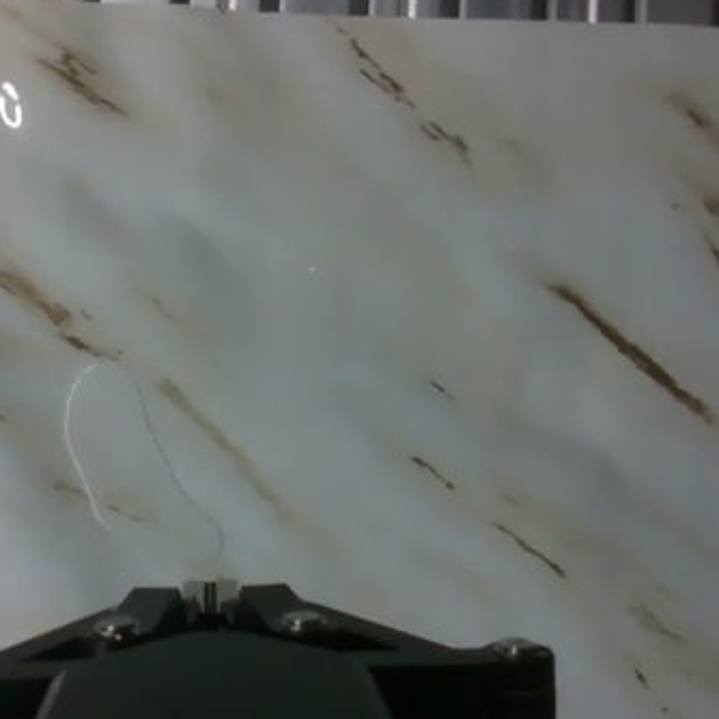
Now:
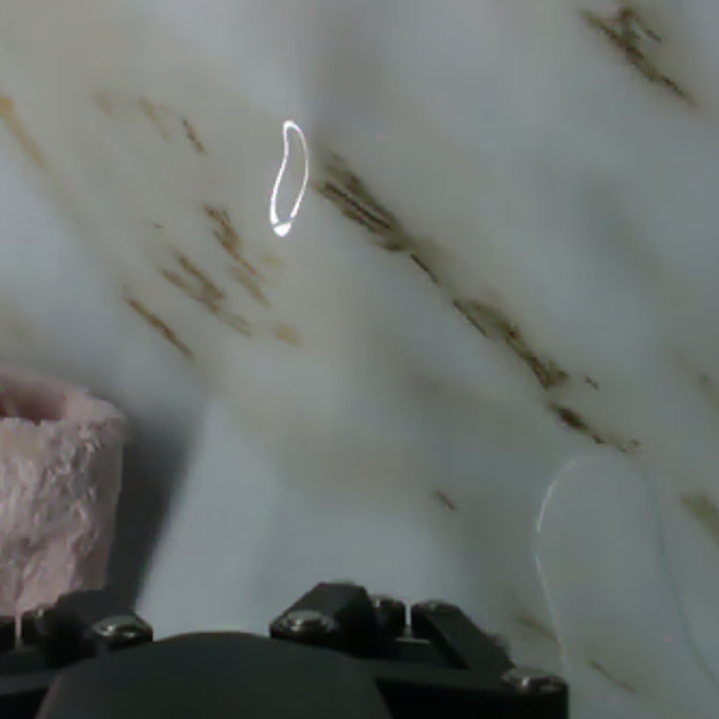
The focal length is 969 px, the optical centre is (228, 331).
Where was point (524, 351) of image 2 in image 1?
[39, 301]
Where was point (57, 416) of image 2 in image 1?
out of view
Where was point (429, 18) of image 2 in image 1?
out of view
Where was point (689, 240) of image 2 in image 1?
[136, 207]
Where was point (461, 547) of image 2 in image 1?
[13, 445]
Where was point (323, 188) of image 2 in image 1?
out of view
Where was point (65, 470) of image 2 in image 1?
out of view
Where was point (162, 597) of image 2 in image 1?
out of view
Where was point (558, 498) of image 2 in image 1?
[74, 399]
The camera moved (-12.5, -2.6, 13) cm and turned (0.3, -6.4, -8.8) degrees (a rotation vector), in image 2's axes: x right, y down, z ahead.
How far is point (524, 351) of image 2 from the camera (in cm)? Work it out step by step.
Same point in image 1: (39, 301)
Lens distortion: small
With the camera's turn undone = (39, 301) rotated by (-0.3, 6.4, 8.8) degrees = (155, 287)
Parallax in x = 155 - 524 = -369 px
Pixels from centre = 155 - 228 = -73 px
Depth = (focal length * move right - pixels from centre * move ahead) / parallax = (969 * (-12.5) - (-73) * 13) / (-369) = (-12112.5 - (-949)) / (-369) = -11163.5 / (-369) = 30.3 cm
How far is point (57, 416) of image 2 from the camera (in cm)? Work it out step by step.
Same point in image 1: out of view, so can't triangulate
Depth: about 29.1 cm
